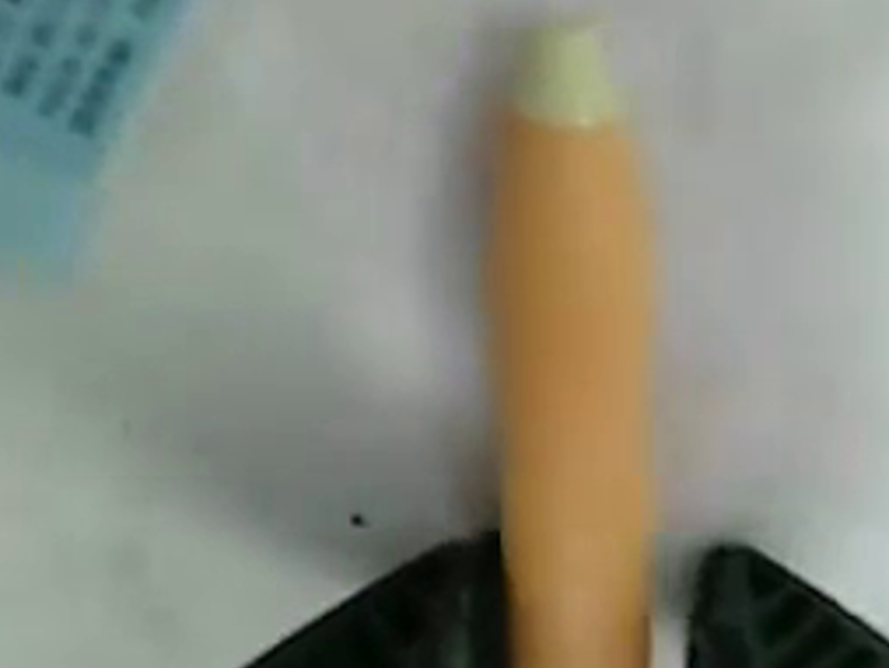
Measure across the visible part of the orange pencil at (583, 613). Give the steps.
Actual span: about 1.2 cm
Edges: (508, 615), (651, 612)
Apparent span = sqrt((651 - 508)^2 + (615 - 612)^2) = 143 px
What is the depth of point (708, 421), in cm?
12.2
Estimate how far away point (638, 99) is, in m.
0.112
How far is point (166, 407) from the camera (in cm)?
12.4
